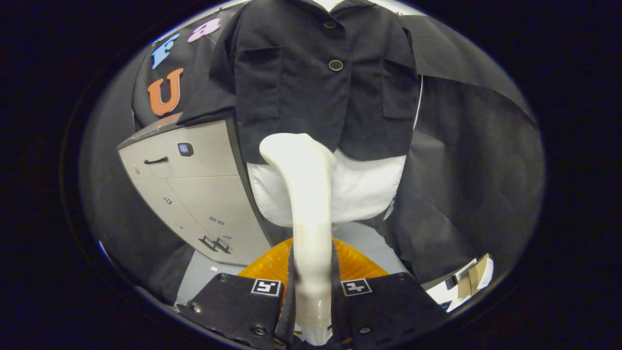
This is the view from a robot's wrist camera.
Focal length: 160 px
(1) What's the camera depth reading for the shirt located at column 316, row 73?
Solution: 197 millimeters.
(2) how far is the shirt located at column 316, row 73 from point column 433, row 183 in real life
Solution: 878 millimeters.
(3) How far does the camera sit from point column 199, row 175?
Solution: 303 millimeters.
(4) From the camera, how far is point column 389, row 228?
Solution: 1194 millimeters.
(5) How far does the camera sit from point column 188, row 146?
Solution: 251 millimeters.
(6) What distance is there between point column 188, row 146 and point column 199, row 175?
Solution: 90 millimeters.
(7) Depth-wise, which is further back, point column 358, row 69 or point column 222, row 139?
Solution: Point column 222, row 139.
